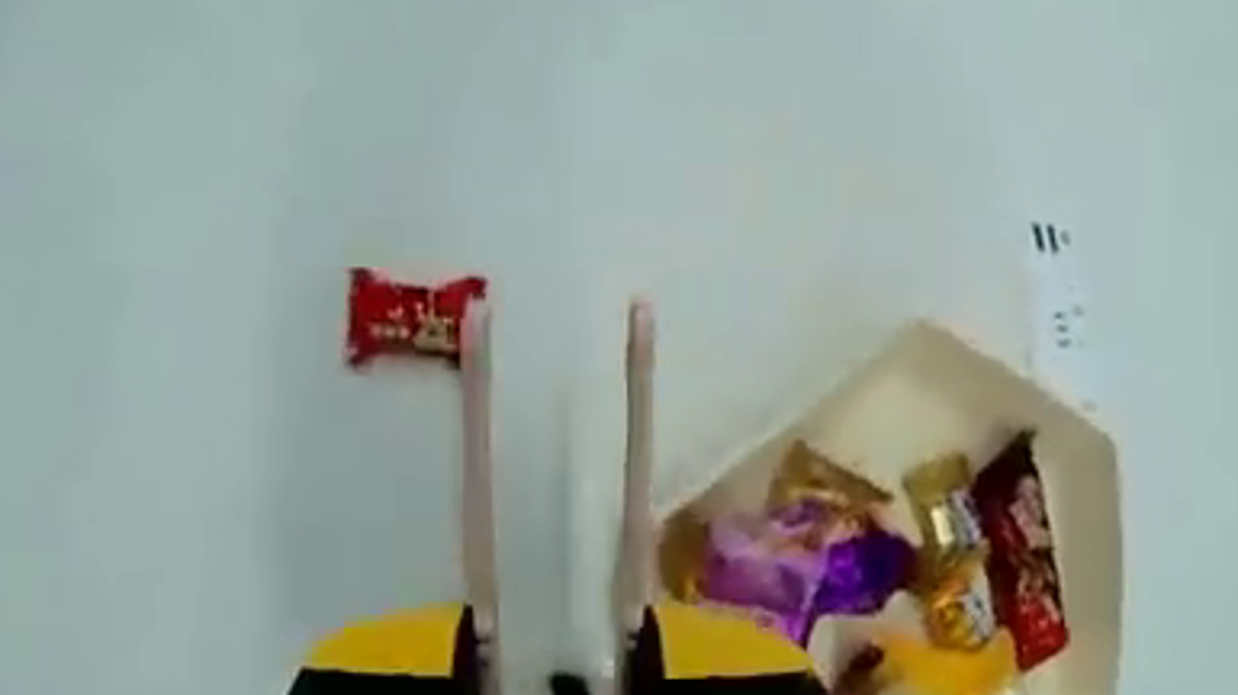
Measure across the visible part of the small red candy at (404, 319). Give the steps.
Actual size ~ 3.6 cm
Edges: (350, 316), (462, 323)
Size in pixels = sqrt((462 - 350)**2 + (323 - 316)**2) = 112 px
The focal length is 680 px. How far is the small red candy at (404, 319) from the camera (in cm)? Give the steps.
Distance = focal length * actual size / size in pixels = 680 * 3.6 / 112 = 21.9 cm
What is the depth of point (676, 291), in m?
0.226
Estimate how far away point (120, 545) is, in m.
0.182
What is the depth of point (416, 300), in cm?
20.6
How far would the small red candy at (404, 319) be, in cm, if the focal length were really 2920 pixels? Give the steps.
Distance = focal length * actual size / size in pixels = 2920 * 3.6 / 112 = 93.9 cm
